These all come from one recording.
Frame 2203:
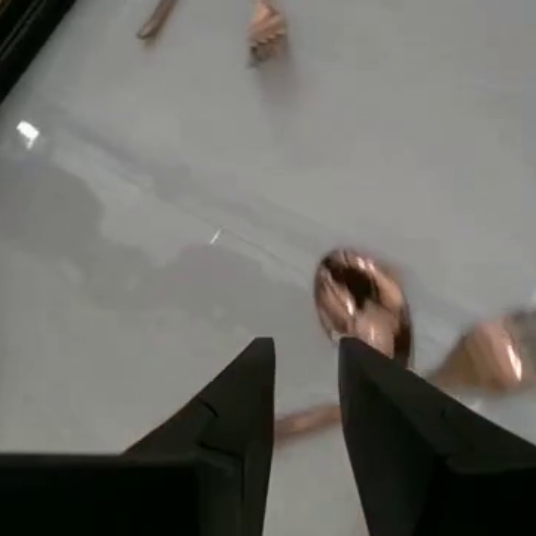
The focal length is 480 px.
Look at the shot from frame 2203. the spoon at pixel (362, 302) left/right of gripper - Right.
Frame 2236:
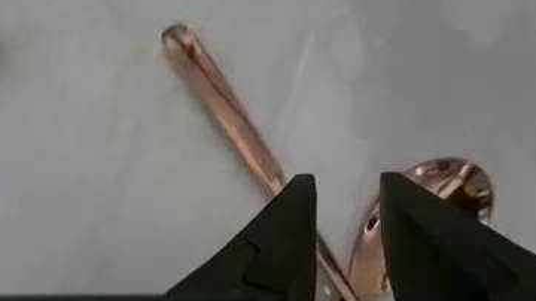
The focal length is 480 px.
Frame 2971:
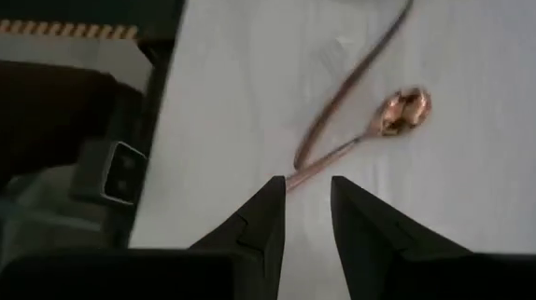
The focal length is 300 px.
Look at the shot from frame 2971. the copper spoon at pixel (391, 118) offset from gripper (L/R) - Right by 8.2 cm.
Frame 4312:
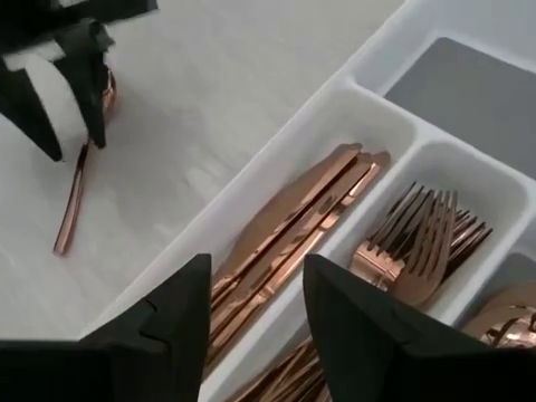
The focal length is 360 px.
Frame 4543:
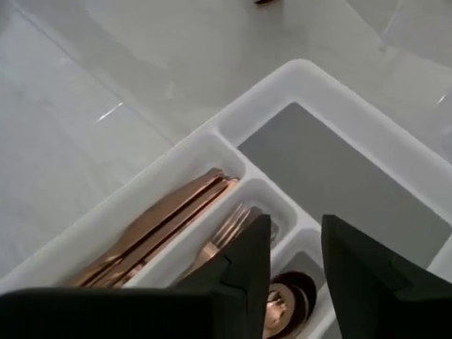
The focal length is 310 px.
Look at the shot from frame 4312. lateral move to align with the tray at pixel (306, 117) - Right by 3.7 cm.
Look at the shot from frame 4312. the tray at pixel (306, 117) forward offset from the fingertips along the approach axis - 11.6 cm.
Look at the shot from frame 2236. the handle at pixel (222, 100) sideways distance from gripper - Left by 3.9 cm.
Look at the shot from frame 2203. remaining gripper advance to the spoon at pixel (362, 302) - 7.7 cm.
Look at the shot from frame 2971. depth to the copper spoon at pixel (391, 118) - 24.9 cm.
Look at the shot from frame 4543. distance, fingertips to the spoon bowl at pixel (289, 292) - 14.1 cm.
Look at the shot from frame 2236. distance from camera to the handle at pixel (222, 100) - 17.9 cm.
